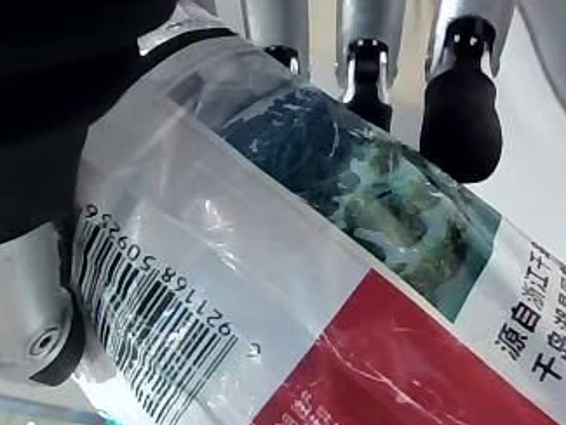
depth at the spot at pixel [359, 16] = 13.9 cm
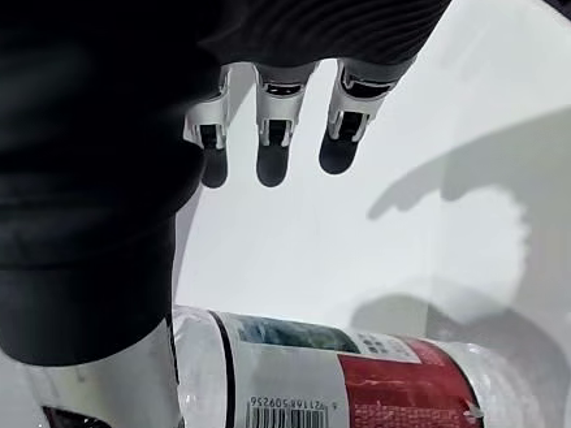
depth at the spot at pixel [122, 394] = 6.4 cm
